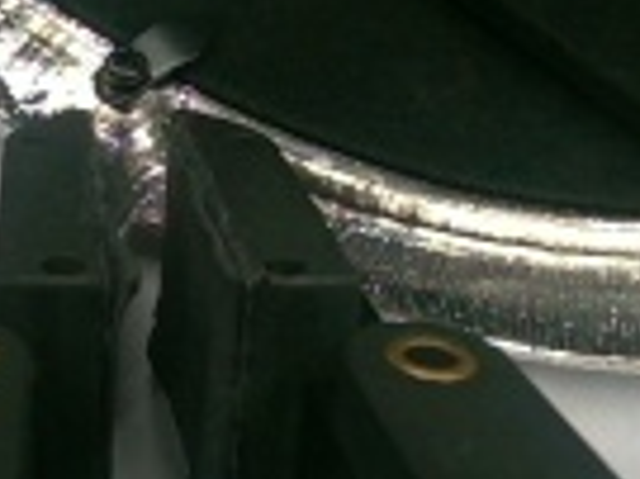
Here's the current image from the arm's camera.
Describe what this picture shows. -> A close-up of black gripper jaws in front of a shiny, curved silver band that borders a large dark area.
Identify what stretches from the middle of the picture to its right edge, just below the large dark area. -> It is a shiny, curved silver band that looks like a metallic rim.
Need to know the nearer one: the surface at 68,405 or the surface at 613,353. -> surface at 68,405
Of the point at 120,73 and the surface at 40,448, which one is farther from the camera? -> point at 120,73
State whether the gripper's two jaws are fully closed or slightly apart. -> Slightly apart
